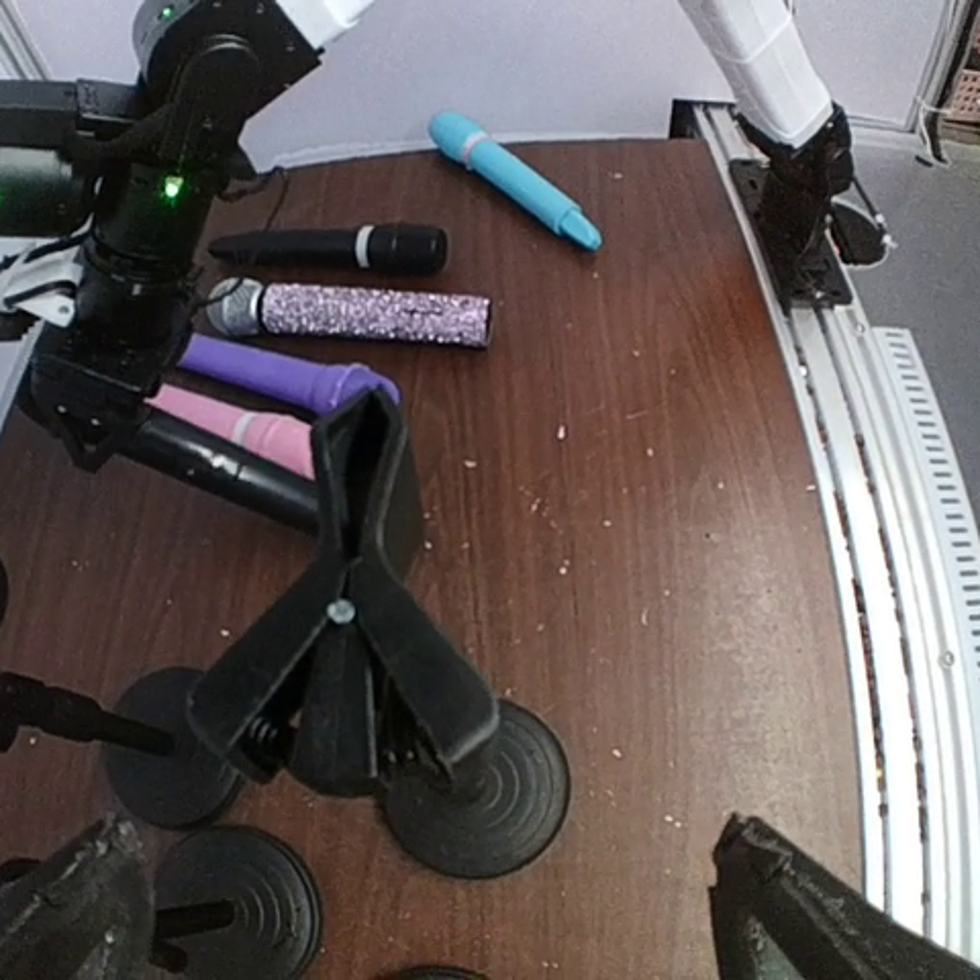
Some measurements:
Which way should the purple microphone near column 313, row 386 slide to reach the farther side edge of the photo, right or left?
right
Would the purple microphone have to move rightward in the picture to reach its centre?
yes
